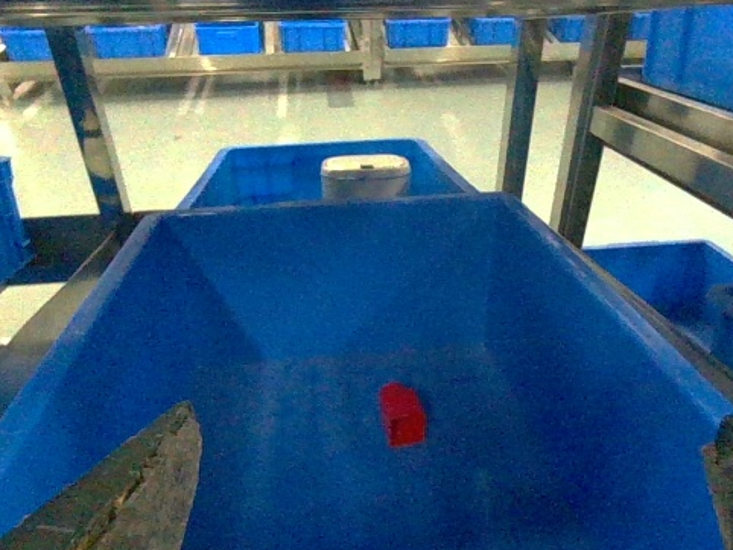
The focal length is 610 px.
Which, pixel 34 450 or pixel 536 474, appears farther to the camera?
pixel 536 474

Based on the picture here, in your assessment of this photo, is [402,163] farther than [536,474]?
Yes

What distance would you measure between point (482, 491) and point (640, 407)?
0.173 m

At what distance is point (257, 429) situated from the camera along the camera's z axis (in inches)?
22.02

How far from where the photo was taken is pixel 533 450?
1.677 feet

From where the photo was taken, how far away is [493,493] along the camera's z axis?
0.471 metres

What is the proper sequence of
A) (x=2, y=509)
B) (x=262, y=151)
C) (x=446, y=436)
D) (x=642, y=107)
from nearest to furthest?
(x=2, y=509) → (x=446, y=436) → (x=642, y=107) → (x=262, y=151)

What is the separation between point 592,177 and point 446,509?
0.726 m

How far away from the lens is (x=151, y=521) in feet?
0.270

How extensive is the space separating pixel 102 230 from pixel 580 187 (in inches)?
31.27

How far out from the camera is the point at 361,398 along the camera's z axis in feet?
1.947

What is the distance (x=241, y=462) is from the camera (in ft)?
1.709

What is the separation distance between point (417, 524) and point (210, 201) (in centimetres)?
54.6

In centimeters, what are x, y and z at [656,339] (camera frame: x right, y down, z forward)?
(17.1, 3.8, 34.8)

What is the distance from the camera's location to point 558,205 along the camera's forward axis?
1058 mm

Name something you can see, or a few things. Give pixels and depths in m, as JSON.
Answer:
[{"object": "red block", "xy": [403, 415], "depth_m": 0.516}]

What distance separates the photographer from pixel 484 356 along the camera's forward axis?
0.651 m

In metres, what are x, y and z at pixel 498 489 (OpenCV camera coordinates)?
(0.105, 0.171, 0.474)
